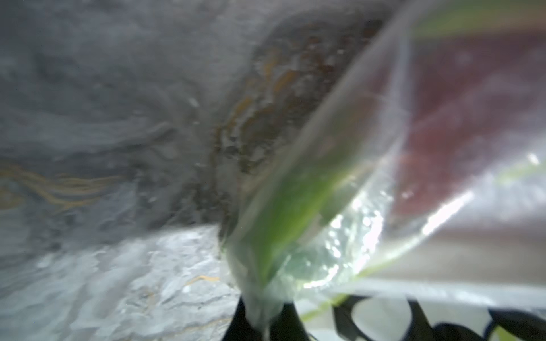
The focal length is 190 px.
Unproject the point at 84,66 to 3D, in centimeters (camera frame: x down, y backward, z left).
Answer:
(-2.9, -6.2, 6.0)

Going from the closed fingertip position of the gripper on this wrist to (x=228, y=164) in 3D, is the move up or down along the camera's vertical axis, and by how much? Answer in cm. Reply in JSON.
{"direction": "up", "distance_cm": 5.0}

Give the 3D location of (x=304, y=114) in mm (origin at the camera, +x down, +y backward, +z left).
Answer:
(-23, -98, -18)

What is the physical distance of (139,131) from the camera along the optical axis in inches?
2.90

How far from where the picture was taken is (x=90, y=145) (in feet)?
0.228

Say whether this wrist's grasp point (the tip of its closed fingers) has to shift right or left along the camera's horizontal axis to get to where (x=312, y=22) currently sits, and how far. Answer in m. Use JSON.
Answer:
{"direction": "right", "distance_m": 0.018}

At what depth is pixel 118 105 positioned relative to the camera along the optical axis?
0.225 ft

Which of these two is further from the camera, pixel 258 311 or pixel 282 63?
pixel 282 63

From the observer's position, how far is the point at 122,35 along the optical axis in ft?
0.205

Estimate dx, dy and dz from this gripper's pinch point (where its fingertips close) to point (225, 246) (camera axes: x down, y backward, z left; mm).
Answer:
(-6, -13, 25)

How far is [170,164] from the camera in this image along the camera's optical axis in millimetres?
82

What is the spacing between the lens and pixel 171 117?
0.076 meters

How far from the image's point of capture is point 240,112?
85 mm

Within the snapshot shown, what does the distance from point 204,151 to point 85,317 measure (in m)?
0.097

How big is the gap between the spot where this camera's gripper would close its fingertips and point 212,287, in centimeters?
4.6

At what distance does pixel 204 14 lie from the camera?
2.69 inches

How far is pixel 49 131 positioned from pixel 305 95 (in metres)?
0.099

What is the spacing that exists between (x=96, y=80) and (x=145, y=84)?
14 millimetres

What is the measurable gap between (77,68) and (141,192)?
0.046 metres

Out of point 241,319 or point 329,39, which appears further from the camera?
point 329,39

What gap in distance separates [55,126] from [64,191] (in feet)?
0.076

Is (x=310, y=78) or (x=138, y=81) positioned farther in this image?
(x=310, y=78)

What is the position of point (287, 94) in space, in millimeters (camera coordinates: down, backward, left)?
(-30, -91, -8)

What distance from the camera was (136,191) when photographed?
0.081m

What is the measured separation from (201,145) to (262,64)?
4.2 cm
